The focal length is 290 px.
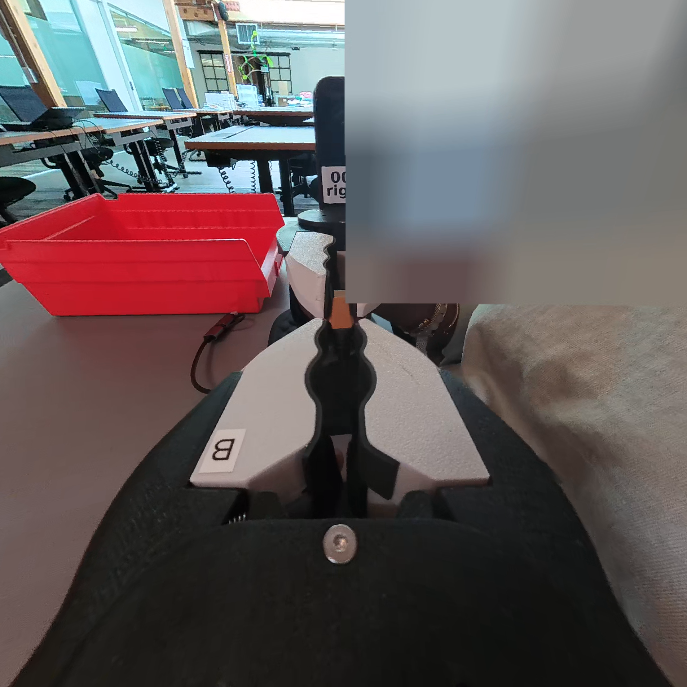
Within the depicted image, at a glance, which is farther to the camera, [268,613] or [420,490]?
[420,490]

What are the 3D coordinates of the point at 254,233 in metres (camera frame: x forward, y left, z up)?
(0.507, 0.154, 0.192)

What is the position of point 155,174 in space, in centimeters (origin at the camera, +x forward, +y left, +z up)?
(394.9, 254.8, 229.5)

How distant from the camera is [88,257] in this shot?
0.316m

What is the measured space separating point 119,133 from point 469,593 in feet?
12.929

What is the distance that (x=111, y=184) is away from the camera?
11.001 feet

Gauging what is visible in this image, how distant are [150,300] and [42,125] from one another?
275.7 centimetres

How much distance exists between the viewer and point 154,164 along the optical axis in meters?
3.836

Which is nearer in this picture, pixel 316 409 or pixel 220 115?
pixel 316 409

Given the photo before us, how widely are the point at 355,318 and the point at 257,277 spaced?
24.7cm

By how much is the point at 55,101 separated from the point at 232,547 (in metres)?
5.208

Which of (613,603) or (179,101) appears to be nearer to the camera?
(613,603)

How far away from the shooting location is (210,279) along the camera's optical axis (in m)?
0.346

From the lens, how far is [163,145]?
12.689ft

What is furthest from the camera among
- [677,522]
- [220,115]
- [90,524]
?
[220,115]

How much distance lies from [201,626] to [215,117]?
627.2cm

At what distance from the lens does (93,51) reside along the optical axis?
4.321m

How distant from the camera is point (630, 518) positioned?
0.140 m

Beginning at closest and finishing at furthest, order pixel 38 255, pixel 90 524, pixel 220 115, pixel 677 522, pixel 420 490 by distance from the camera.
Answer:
1. pixel 420 490
2. pixel 677 522
3. pixel 90 524
4. pixel 38 255
5. pixel 220 115

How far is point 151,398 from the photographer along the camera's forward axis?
0.898 ft

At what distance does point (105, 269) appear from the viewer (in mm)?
328

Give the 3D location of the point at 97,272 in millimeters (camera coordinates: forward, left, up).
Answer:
(330, 278, 80)
